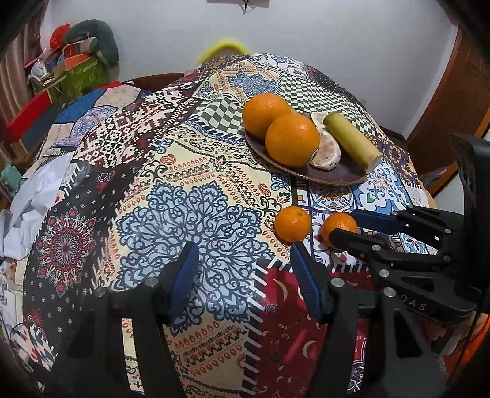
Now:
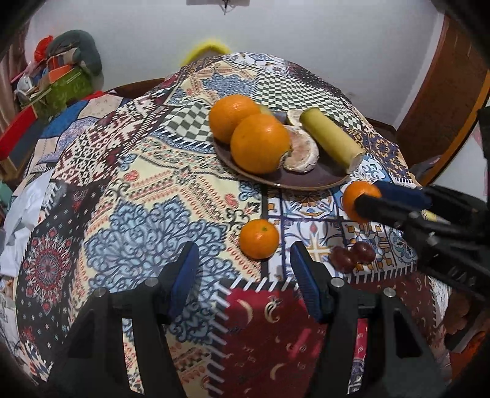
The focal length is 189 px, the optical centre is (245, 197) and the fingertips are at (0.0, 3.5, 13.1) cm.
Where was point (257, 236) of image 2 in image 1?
[293, 220]
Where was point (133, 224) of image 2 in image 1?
[172, 204]
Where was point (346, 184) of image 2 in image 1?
[363, 183]
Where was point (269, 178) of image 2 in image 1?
[298, 171]
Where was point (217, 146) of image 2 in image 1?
[249, 139]
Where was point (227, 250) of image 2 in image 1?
[262, 233]
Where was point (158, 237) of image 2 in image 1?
[197, 218]
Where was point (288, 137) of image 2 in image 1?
[318, 136]
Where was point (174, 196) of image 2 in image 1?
[212, 181]
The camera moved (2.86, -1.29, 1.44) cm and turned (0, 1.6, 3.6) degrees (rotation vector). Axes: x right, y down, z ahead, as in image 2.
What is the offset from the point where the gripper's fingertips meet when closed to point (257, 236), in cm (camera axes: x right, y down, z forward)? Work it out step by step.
Match in image 1: (293, 220)
Lens distortion: small
Without the rotation = (293, 220) rotated by (0, -1.6, -3.6) degrees = (289, 217)
Parallax in x = 289 - 257 = 32 px
Pixels from centre = 289 - 245 = 44 px
Depth = (focal length * move right - pixels from centre * move ahead) / parallax = (189 * 2.86 - 44 * 1.44) / 32 = (540.54 - 63.36) / 32 = 477.18 / 32 = 14.9 cm
Right of the camera = (x - centre x) * depth / focal length = (257 - 245) * 14.9 / 189 = 0.9 cm
Down from the camera = (y - centre y) * depth / focal length = (236 - 197) * 14.9 / 189 = 3.1 cm
Offset = (right, down, depth) - fingertips = (0.9, 3.1, 14.9) - (0.0, 3.5, 13.1) = (0.9, -0.4, 1.8) cm
Would the fingertips close on that exact spot? no
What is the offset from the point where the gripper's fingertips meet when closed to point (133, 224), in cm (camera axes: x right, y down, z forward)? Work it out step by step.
Match in image 1: (172, 204)
Lens distortion: too large to triangulate
Depth by eye ≈ 14.2 cm
Right of the camera ≈ -9.8 cm
Down from the camera ≈ 2.3 cm
Offset = (right, down, depth) - fingertips = (-9.8, 2.3, 14.2) - (0.0, 3.5, 13.1) = (-9.8, -1.2, 1.1) cm
Would the fingertips close on that exact spot? no
